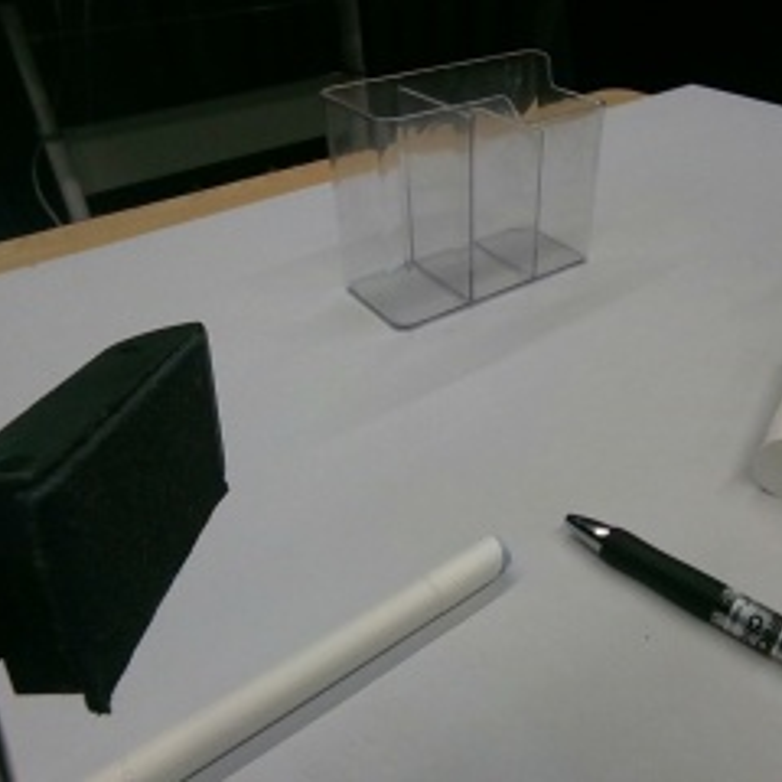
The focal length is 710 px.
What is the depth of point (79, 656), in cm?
6.8
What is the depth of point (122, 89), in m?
1.62
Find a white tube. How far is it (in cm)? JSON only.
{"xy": [197, 741], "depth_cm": 17.8}
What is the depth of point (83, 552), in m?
0.07
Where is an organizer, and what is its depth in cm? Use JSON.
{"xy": [464, 141], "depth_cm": 30.8}
